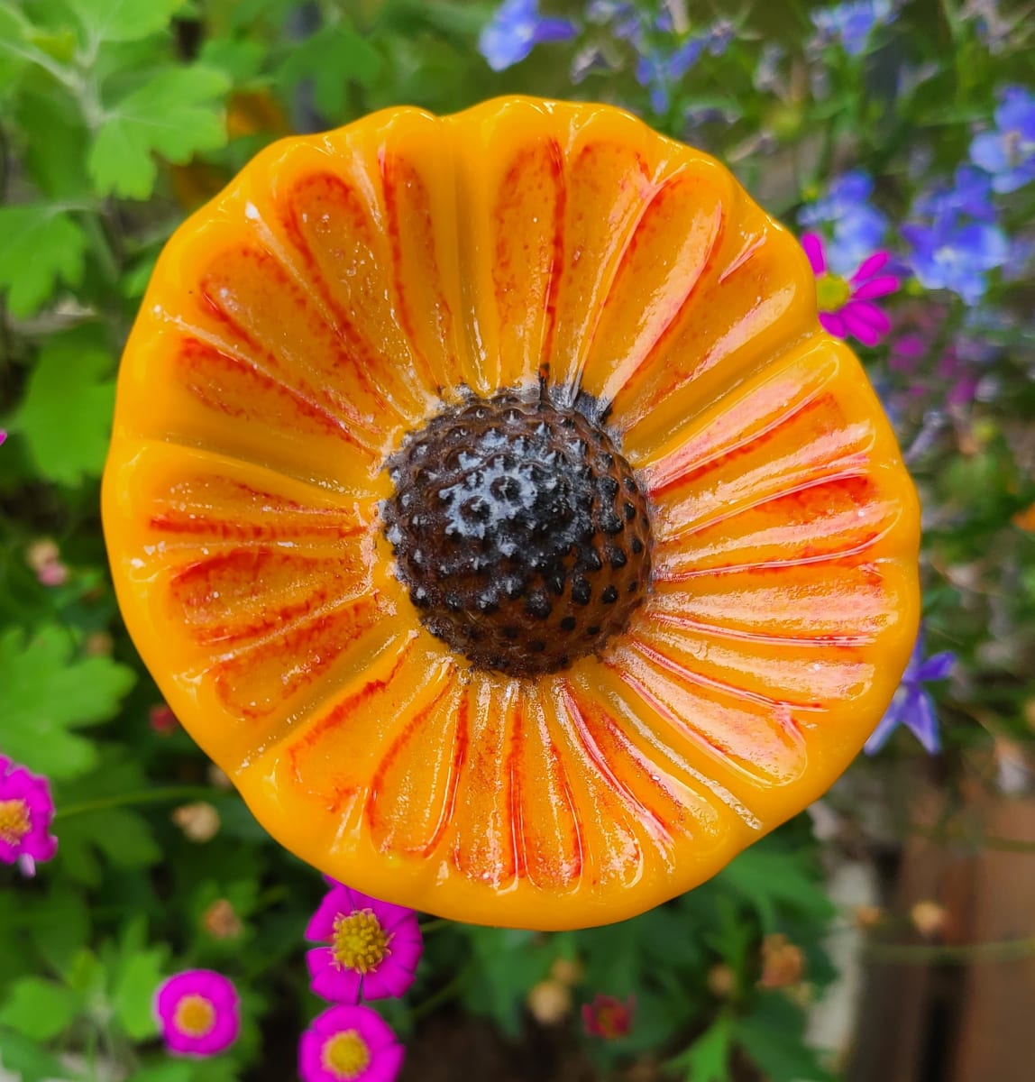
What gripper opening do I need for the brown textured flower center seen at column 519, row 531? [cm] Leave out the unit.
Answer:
3.5
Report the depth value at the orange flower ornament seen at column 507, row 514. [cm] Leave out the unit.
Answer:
17.8
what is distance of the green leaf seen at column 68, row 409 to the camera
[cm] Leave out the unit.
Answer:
24.5
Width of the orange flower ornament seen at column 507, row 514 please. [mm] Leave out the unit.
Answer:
109
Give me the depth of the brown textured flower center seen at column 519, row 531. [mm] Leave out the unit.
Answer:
177
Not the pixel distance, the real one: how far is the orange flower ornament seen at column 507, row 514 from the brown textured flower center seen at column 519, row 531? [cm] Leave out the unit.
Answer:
0.3
